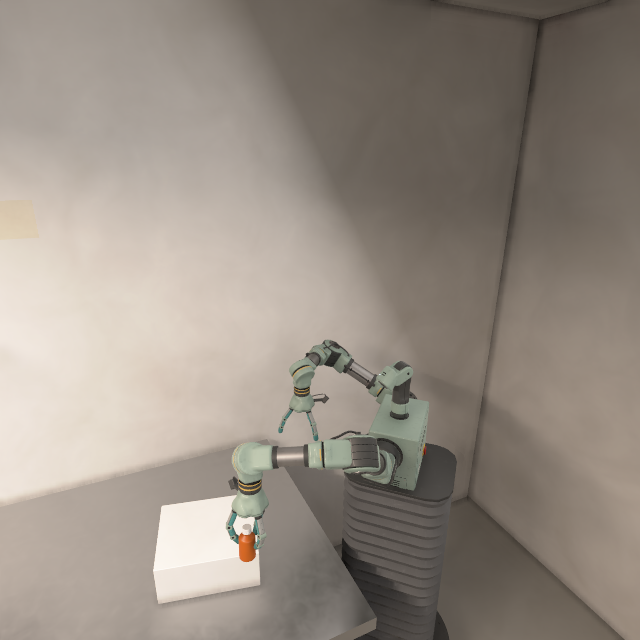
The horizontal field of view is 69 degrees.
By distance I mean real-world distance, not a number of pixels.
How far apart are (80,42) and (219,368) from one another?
1308 mm

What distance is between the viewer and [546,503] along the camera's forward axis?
8.563 feet

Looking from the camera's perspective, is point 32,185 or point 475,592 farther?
point 475,592

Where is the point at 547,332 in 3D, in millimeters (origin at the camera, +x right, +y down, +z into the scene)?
(1201, 66, 2445)

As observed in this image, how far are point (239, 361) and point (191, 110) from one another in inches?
41.55

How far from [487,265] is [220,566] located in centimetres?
201.2

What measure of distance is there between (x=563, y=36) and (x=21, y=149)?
2322mm

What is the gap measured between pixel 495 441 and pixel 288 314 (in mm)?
1656

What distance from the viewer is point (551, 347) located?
243.6cm

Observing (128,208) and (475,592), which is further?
(475,592)

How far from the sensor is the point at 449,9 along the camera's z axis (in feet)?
6.614

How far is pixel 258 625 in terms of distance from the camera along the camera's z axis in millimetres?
1392

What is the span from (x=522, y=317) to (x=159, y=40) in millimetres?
2168

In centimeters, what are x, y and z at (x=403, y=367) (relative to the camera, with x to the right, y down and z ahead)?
(28.4, 16.2, 157.8)

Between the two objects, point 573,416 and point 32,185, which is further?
point 573,416

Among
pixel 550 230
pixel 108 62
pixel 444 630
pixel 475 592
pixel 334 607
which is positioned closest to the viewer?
pixel 334 607

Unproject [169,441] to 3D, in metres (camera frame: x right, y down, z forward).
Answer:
(-0.684, 0.552, 2.105)

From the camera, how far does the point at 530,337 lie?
2.550 m

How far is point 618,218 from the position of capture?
203.0cm

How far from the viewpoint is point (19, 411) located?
178.9 centimetres

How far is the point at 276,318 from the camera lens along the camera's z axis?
213.8 cm

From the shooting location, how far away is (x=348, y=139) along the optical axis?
2.009m

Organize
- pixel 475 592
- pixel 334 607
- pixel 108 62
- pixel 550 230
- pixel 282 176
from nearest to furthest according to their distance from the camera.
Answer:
1. pixel 334 607
2. pixel 108 62
3. pixel 282 176
4. pixel 550 230
5. pixel 475 592
